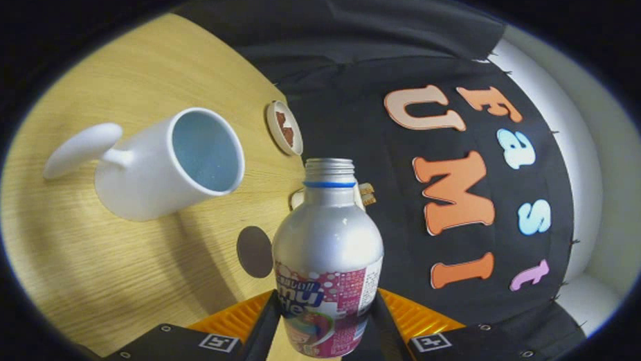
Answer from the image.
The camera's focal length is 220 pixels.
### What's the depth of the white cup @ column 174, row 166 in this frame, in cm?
9.9 centimeters

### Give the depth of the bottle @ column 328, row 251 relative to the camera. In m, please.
0.106 meters

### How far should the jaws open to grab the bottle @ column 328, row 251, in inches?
2.4 inches

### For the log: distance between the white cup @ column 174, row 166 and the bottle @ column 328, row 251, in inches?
3.8 inches

